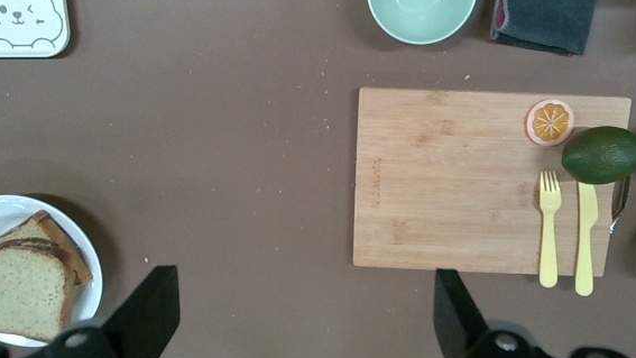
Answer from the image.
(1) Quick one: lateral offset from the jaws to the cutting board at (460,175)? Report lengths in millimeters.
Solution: Right by 167mm.
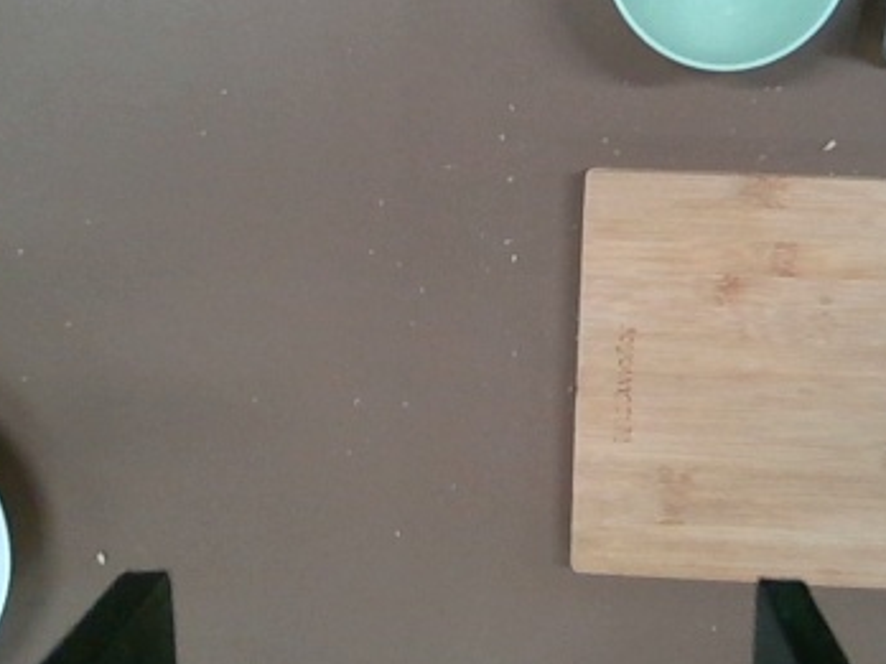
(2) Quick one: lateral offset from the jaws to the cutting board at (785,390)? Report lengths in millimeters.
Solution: Right by 152mm.
